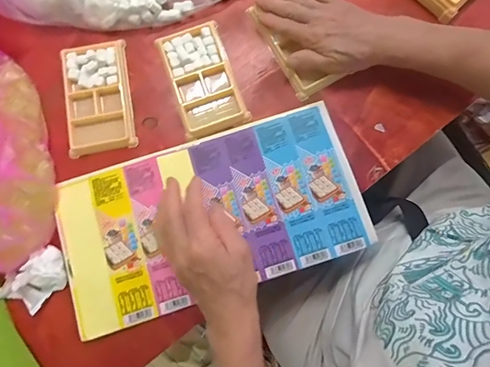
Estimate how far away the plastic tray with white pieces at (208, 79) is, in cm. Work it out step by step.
Opposite edges: (186, 28), (220, 131)
True size ~ 13.2 cm
Apparent size = sqrt((220 - 186)**2 + (131 - 28)**2) = 108 px
Focal length ~ 360 px
Distance = focal length * true size / apparent size = 360 * 13.2 / 108 = 44.0 cm
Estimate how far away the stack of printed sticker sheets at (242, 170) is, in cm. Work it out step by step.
Opposite edges: (65, 264), (350, 169)
True size ~ 34.2 cm
Apparent size = sqrt((350 - 65)**2 + (264 - 169)**2) = 300 px
Distance = focal length * true size / apparent size = 360 * 34.2 / 300 = 41.0 cm
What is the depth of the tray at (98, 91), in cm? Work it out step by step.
Opposite edges: (91, 44), (104, 151)
True size ~ 13.1 cm
Apparent size = sqrt((104 - 91)**2 + (151 - 44)**2) = 108 px
Distance = focal length * true size / apparent size = 360 * 13.1 / 108 = 43.7 cm
